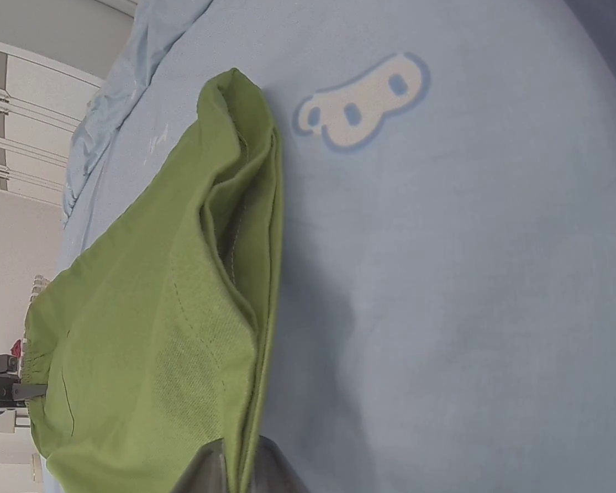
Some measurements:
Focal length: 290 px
<question>How far away does the surface at x=5, y=223 sit from the point where this was shot?</question>
<answer>155.7 centimetres.</answer>
<question>What's farther from the viewpoint: the surface at x=47, y=221 or the surface at x=176, y=375?</question>
<answer>The surface at x=47, y=221.</answer>
<question>Of the two, the surface at x=132, y=275 and the surface at x=368, y=72, which one is farther back?</question>
<answer>The surface at x=132, y=275.</answer>
<question>How far away does the surface at x=391, y=220 sit from the point where this was shot?</question>
<answer>8.6 centimetres.</answer>
<question>What's the z-distance of the surface at x=28, y=449 from the camera?</question>
<answer>161.0 centimetres.</answer>
<question>Could you work out the distance between the surface at x=132, y=275 and the surface at x=176, y=375?</question>
<answer>8.8 centimetres.</answer>
